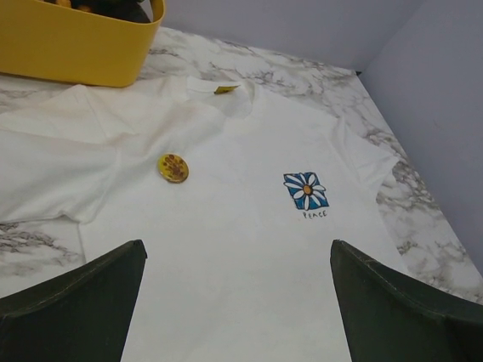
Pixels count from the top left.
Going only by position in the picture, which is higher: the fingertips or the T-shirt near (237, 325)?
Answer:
the fingertips
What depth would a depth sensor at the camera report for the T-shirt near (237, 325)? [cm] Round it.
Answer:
38 cm
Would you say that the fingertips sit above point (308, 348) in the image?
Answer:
yes
